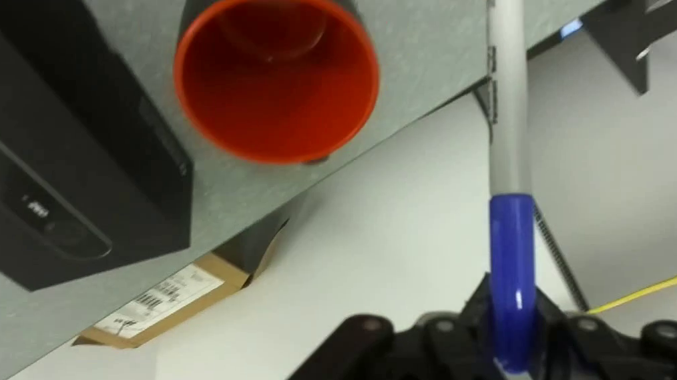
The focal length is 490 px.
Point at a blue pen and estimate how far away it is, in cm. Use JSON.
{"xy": [512, 204], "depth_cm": 15.0}
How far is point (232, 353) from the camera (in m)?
0.745
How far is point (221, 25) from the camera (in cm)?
26.6
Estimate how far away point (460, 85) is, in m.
0.347
